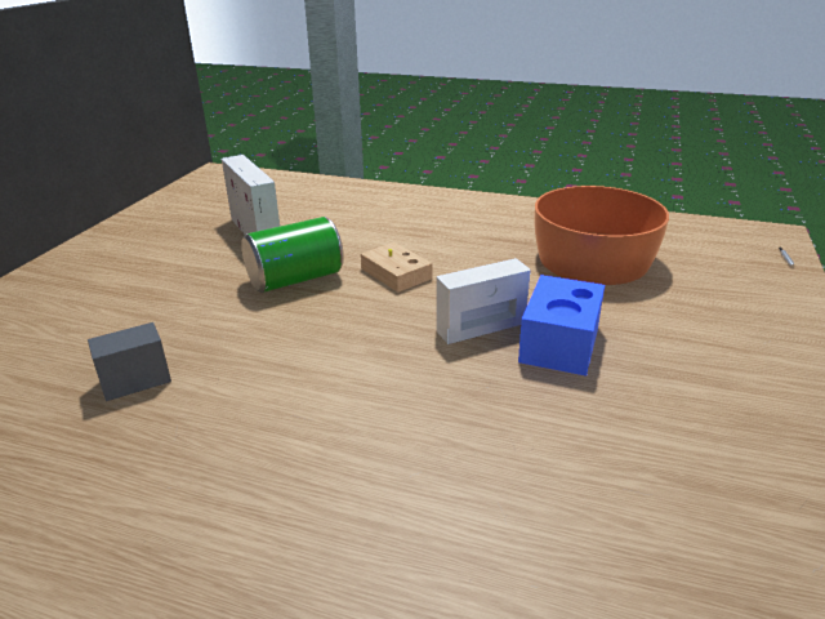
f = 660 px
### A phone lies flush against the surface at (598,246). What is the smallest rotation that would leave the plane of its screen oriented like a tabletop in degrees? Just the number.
86

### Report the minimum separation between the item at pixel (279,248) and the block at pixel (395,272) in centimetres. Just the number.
3.0

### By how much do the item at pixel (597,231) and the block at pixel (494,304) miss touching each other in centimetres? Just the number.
9.9

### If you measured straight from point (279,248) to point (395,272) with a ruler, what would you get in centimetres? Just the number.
14.3

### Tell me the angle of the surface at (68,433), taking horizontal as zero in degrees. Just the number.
0

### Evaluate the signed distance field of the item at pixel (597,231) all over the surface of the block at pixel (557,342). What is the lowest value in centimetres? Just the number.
8.6

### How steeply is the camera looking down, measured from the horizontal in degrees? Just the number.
31

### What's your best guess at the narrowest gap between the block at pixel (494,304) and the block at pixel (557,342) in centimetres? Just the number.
0.8

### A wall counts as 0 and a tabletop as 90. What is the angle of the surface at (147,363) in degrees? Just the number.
0

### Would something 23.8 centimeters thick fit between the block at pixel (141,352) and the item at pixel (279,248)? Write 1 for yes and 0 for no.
0

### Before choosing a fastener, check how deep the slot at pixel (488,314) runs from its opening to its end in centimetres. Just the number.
1.4

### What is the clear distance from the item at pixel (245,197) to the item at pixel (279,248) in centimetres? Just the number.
6.3

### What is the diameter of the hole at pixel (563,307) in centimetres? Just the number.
3.5

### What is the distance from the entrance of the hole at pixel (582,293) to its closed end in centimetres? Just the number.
0.9

